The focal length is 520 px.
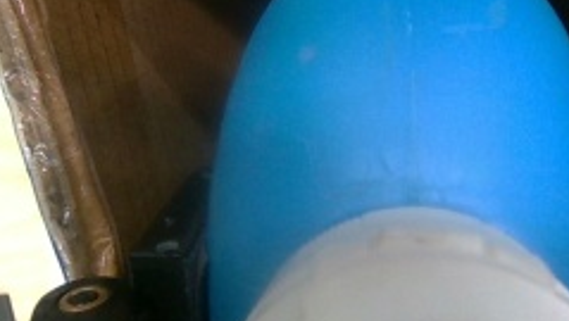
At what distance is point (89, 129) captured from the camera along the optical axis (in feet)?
0.240

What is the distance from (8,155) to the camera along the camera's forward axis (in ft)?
0.934

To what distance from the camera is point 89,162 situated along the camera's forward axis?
6.9cm

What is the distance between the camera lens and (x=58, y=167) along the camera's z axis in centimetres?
7.3

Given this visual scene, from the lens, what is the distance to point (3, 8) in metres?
0.067

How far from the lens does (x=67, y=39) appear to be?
0.254 feet

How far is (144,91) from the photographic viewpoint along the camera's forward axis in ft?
0.282

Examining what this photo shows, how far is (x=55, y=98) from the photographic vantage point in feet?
0.239
